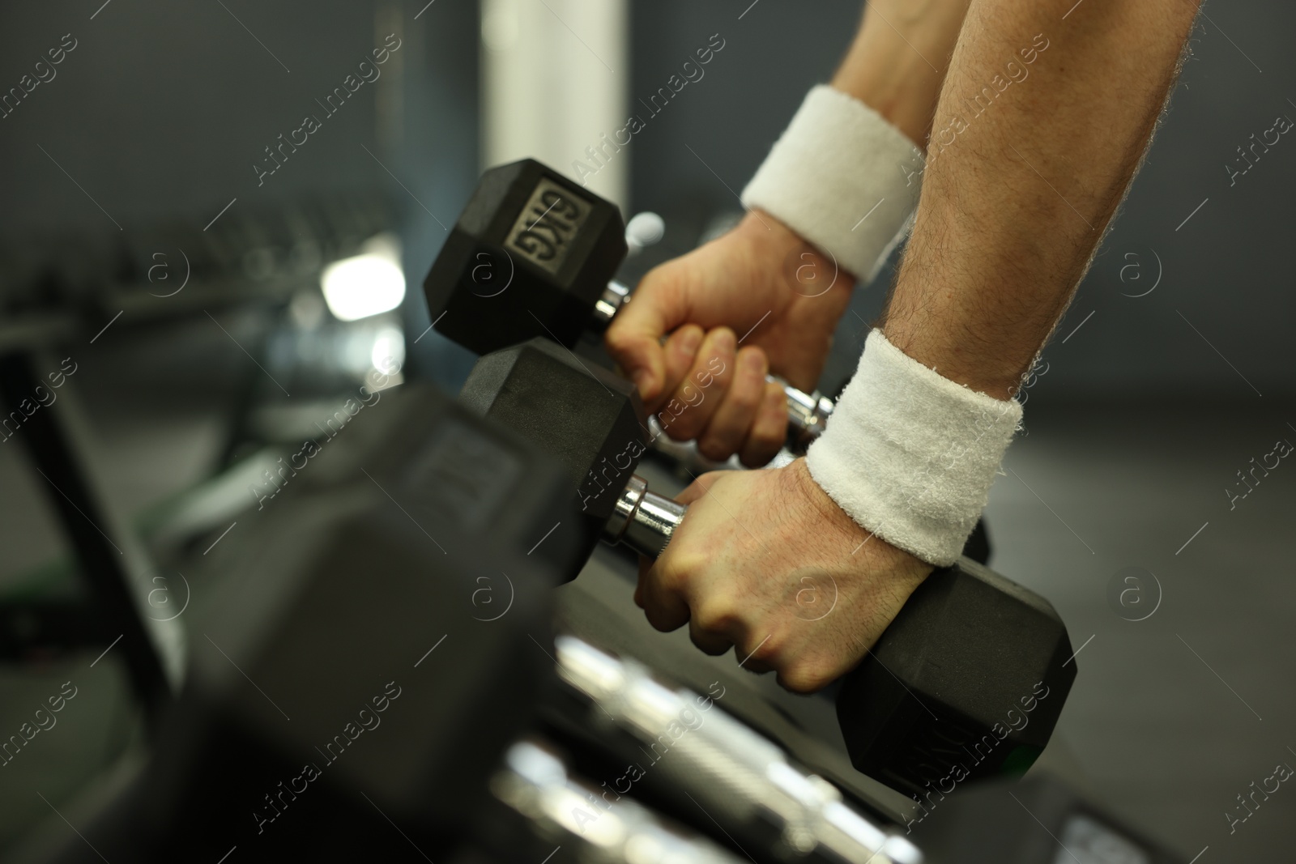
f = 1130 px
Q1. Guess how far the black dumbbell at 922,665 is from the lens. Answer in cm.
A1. 39.6 centimeters.

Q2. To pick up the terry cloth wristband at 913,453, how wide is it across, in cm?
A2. 7.8 centimeters.

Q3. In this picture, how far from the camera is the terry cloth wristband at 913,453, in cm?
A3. 41.1 centimeters.

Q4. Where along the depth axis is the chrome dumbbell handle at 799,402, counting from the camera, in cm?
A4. 58.3 centimeters.

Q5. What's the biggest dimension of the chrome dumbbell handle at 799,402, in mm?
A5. 133 millimeters.

